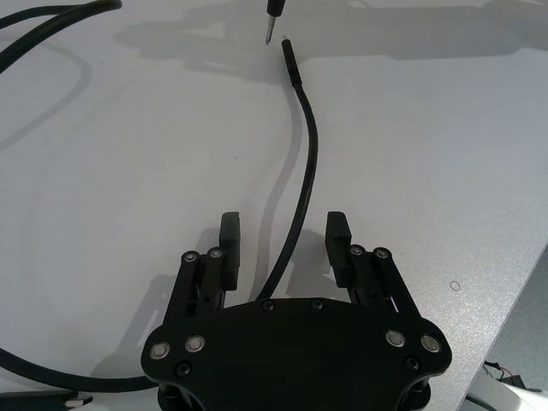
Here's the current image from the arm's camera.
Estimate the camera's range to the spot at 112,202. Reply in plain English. That's 195 millimeters.
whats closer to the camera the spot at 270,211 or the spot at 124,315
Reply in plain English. The spot at 124,315 is nearer the lens.
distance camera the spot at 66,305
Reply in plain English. It's roughly 169 millimeters from the lens.
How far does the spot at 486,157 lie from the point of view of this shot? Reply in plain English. 220 millimeters.
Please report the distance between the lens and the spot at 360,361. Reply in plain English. The depth is 99 millimeters.
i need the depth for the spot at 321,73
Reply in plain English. It's roughly 248 millimeters from the lens.
